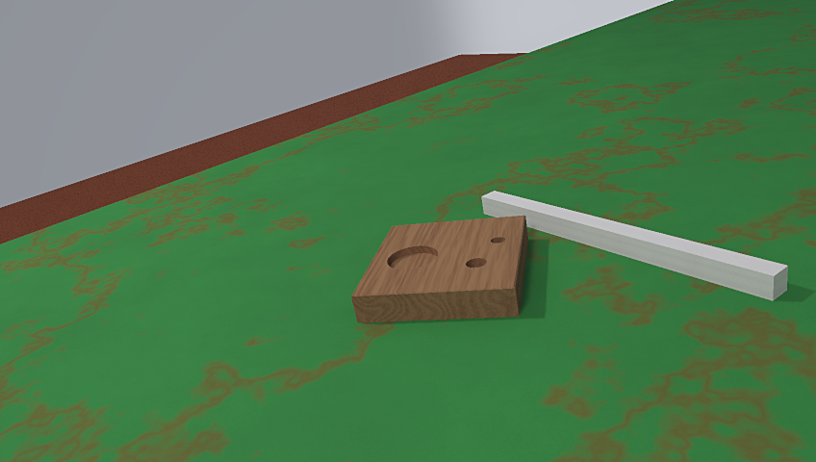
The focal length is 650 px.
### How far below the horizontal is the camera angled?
Approximately 23 deg

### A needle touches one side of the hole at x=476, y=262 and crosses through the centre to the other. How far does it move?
Approximately 0.8 cm

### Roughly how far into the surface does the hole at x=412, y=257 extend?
Approximately 0.3 cm

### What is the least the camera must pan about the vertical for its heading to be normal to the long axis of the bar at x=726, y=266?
Approximately 55 deg

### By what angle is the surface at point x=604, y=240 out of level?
Approximately 90 deg

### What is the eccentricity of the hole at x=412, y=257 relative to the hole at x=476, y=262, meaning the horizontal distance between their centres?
Approximately 2.9 cm

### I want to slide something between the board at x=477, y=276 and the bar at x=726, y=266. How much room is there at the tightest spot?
Approximately 1.0 cm

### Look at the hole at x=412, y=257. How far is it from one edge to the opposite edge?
Approximately 2.1 cm

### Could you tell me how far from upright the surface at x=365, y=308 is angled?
Approximately 0 deg

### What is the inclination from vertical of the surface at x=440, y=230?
Approximately 90 deg

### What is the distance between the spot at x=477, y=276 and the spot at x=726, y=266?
Approximately 8.5 cm

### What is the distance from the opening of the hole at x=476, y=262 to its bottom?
Approximately 0.3 cm

